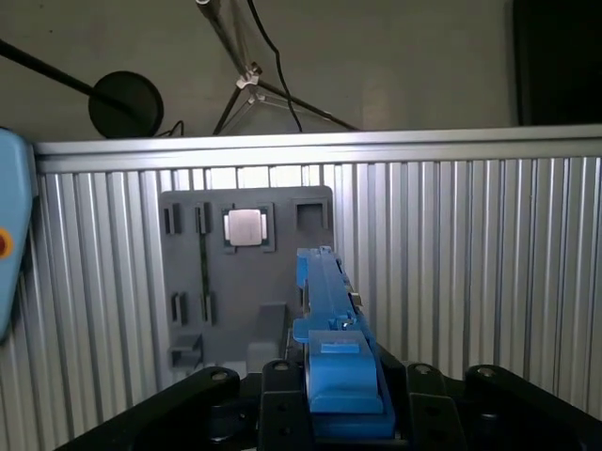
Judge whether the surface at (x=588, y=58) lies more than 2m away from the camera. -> nope
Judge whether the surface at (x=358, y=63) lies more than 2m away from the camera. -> nope
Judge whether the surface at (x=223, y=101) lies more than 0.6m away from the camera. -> yep
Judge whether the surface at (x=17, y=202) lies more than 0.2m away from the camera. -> yep
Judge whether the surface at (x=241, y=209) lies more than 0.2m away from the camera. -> yep
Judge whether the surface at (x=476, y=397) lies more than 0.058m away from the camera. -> yep
